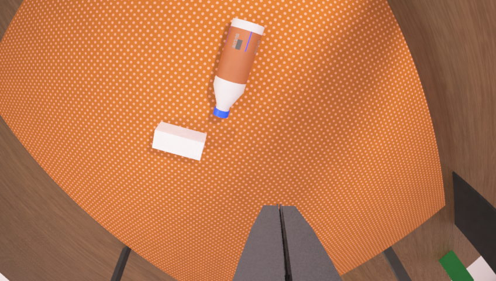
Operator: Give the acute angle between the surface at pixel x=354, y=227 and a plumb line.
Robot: 90 deg
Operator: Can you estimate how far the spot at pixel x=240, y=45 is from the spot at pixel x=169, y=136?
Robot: 21.8 centimetres
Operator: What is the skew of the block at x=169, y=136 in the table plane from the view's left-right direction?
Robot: 18 deg
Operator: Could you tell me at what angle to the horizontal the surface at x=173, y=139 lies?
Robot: 1 deg
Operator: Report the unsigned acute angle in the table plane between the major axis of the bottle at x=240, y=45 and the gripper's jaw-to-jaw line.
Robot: 74 deg
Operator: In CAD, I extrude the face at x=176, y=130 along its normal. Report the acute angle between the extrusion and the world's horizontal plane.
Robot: 0 deg
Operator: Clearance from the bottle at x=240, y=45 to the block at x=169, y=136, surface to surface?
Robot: 5.9 centimetres
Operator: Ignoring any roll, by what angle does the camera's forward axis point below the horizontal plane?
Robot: 65 deg
